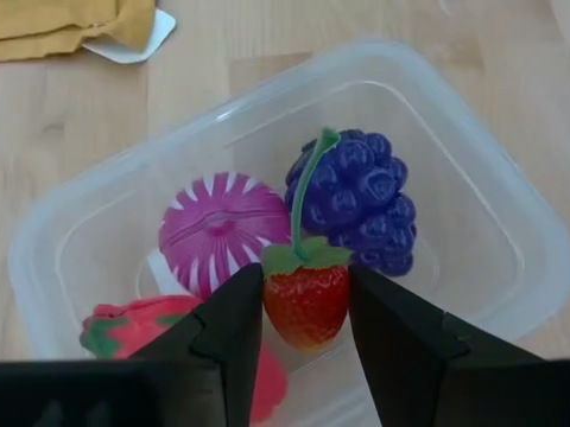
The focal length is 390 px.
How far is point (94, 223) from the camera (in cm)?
19.5
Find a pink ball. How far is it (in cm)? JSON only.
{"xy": [226, 215], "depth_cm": 14.2}
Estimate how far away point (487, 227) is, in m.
0.184
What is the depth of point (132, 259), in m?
0.188
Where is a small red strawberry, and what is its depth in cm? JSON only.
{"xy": [305, 266], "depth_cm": 9.8}
